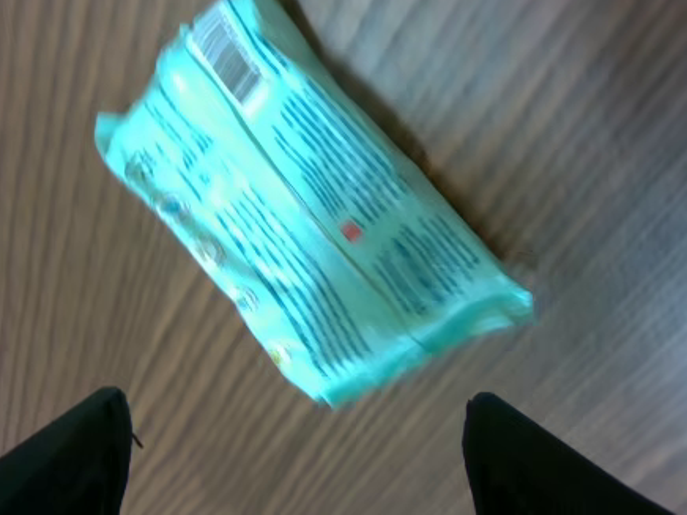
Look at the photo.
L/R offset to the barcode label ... left 2 centimetres
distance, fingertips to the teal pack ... 5 centimetres
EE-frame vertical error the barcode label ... up 6 centimetres
